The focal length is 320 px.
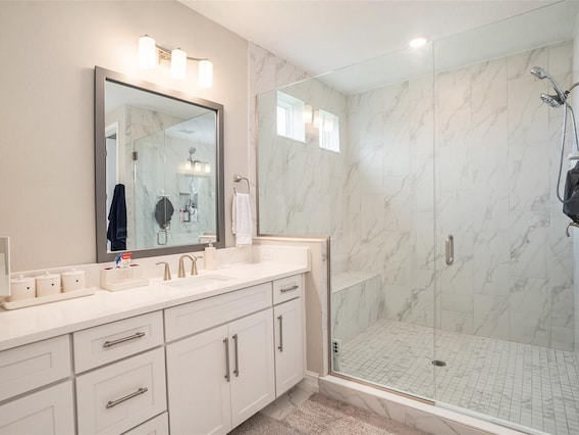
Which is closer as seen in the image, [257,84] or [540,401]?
[540,401]

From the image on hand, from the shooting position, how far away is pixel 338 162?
294cm

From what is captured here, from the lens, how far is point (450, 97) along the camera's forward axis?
2.57 metres

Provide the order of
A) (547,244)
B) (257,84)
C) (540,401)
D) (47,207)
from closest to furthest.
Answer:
(47,207)
(540,401)
(547,244)
(257,84)

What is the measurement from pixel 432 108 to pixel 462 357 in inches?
75.3

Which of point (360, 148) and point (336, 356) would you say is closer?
point (336, 356)

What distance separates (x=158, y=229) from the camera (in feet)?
6.65

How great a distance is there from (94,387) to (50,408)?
137 millimetres

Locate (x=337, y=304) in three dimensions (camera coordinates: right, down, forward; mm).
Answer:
(371, 672, 2484)

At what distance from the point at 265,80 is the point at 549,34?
6.64 feet

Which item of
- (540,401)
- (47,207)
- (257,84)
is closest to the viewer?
(47,207)

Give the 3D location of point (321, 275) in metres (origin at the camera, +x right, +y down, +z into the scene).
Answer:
(0.23, 0.41, 2.29)

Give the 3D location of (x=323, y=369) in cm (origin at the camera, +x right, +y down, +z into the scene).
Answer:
(24, 106, 226)

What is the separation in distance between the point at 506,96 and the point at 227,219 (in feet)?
7.58

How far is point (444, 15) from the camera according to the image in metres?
2.37

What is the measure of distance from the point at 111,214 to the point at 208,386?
1.05m

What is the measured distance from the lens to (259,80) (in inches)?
108

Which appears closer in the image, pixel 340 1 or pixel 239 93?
pixel 340 1

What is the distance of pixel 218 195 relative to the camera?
7.90ft

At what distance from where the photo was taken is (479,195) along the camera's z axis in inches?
101

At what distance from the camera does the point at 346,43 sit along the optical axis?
2746 mm

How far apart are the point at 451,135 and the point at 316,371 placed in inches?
82.3

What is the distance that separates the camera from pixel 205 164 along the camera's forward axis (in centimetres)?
233
